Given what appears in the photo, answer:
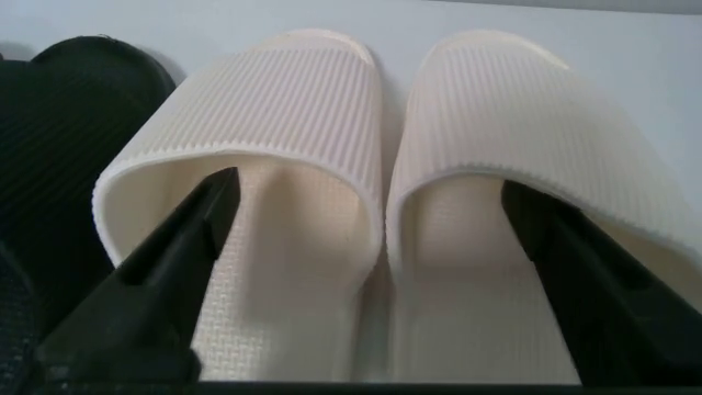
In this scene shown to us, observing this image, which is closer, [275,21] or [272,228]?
[272,228]

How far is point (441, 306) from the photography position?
0.161 meters

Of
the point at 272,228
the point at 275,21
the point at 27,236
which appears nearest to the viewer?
the point at 27,236

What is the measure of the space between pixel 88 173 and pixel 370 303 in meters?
0.134

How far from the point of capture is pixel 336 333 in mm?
155

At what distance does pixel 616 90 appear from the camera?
218mm

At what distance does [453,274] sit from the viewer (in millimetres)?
166

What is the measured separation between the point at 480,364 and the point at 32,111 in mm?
217

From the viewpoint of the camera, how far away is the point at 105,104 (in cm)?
17.3

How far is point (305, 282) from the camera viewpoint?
16.3cm

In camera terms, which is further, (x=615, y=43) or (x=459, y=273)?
(x=615, y=43)

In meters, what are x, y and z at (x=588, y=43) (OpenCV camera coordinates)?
(0.157, -0.101, 0.232)

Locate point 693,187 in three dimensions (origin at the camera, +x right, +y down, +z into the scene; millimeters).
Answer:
(187, -5, 192)

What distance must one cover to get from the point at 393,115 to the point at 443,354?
13.3cm

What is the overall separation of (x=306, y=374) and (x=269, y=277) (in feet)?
0.146

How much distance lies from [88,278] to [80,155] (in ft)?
0.167

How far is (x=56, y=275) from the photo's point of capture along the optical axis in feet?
0.429

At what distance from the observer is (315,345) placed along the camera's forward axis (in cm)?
15.2

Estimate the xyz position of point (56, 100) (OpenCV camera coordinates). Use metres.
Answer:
(-0.132, -0.044, 0.160)

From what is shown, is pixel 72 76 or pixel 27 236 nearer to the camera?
pixel 27 236

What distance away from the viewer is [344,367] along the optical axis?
0.494 feet

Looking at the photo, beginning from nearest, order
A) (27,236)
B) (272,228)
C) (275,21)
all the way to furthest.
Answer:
(27,236) < (272,228) < (275,21)

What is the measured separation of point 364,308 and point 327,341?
2.4 cm
